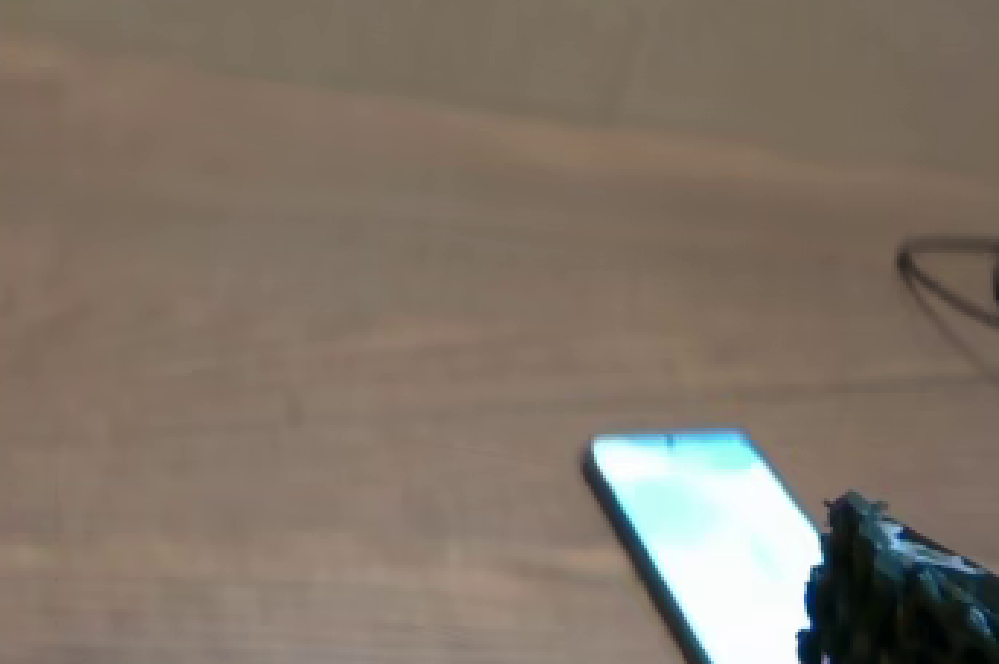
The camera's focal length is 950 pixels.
Q: lateral offset of the phone near (717,534) from the end effector's fingertips.
[A] 4.7 in to the right
[B] 4.7 in to the left
Answer:
[A] 4.7 in to the right
